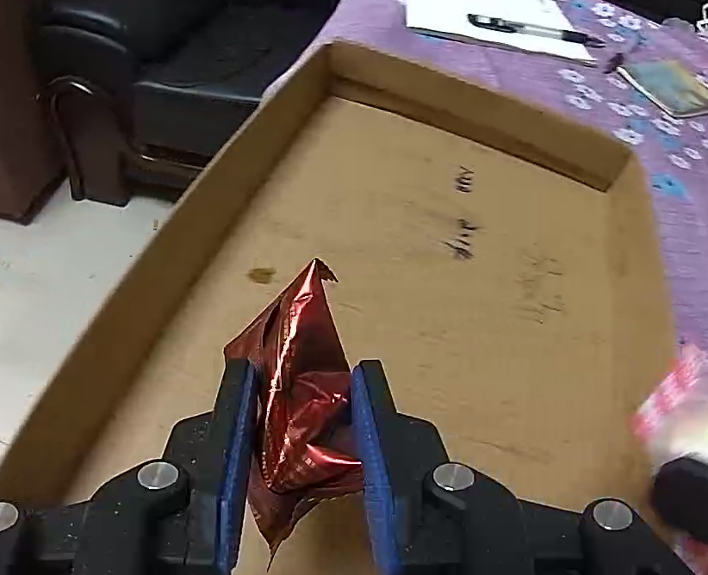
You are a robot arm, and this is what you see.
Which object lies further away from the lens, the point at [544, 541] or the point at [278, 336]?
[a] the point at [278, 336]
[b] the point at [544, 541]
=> a
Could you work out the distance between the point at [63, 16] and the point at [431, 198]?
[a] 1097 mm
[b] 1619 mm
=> a
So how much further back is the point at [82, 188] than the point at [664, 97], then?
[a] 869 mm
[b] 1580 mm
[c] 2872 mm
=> a
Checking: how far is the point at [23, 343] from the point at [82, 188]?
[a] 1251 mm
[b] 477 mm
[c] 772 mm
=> b
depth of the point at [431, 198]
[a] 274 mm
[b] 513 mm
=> a
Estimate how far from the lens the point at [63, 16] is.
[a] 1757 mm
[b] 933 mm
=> b
